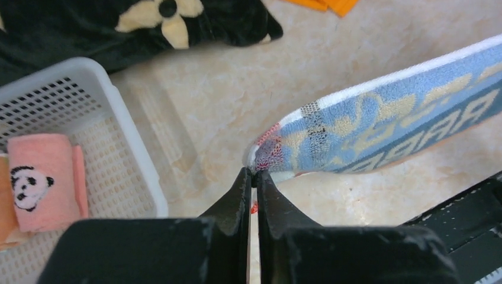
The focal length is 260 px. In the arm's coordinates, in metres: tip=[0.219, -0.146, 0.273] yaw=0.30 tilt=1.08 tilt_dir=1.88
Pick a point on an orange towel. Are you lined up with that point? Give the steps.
Orange towel: at (13, 238)
Where the gripper would land if lowered straight down: (257, 189)
Error right in the image ~ -0.322 m
Error up in the image ~ -0.067 m
Image right, in the arm's axes = (cos(yaw), sin(yaw)) = (cos(0.30), sin(0.30)) = (0.955, 0.296)
Image up, in the arm's axes = (-sin(yaw), cos(yaw)) = (-0.296, 0.955)
Move = error right * image right + error up * image up = -0.322 * (0.955, 0.296) + (-0.067) * (-0.296, 0.955) = (-0.288, -0.159) m
Goal = tip + move = (0.219, -0.146) + (-0.288, -0.159) = (-0.069, -0.305) m
Length of the move = sqrt((-0.288)**2 + (-0.159)**2) = 0.329 m
Lined up (within 0.02 m)? 0.329 >= 0.02, so no
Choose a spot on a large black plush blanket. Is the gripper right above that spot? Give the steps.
Large black plush blanket: at (115, 32)
Where the gripper would land if lowered straight down: (257, 189)
Error right in the image ~ -0.189 m
Error up in the image ~ 0.202 m
Image right, in the arm's axes = (cos(yaw), sin(yaw)) = (cos(0.30), sin(0.30)) = (0.955, 0.296)
Image up, in the arm's axes = (-sin(yaw), cos(yaw)) = (-0.296, 0.955)
Move = error right * image right + error up * image up = -0.189 * (0.955, 0.296) + 0.202 * (-0.296, 0.955) = (-0.240, 0.137) m
Goal = tip + move = (0.219, -0.146) + (-0.240, 0.137) = (-0.021, -0.009) m
Length of the move = sqrt((-0.240)**2 + 0.137**2) = 0.276 m
Lined up (within 0.02 m)? 0.276 >= 0.02, so no
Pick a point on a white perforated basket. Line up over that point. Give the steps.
White perforated basket: at (63, 100)
Where the gripper would land if lowered straight down: (257, 189)
Error right in the image ~ -0.283 m
Error up in the image ~ 0.123 m
Image right, in the arm's axes = (cos(yaw), sin(yaw)) = (cos(0.30), sin(0.30)) = (0.955, 0.296)
Image up, in the arm's axes = (-sin(yaw), cos(yaw)) = (-0.296, 0.955)
Move = error right * image right + error up * image up = -0.283 * (0.955, 0.296) + 0.123 * (-0.296, 0.955) = (-0.307, 0.034) m
Goal = tip + move = (0.219, -0.146) + (-0.307, 0.034) = (-0.088, -0.112) m
Length of the move = sqrt((-0.307)**2 + 0.034**2) = 0.309 m
Lined up already (within 0.02 m)? 0.309 >= 0.02, so no
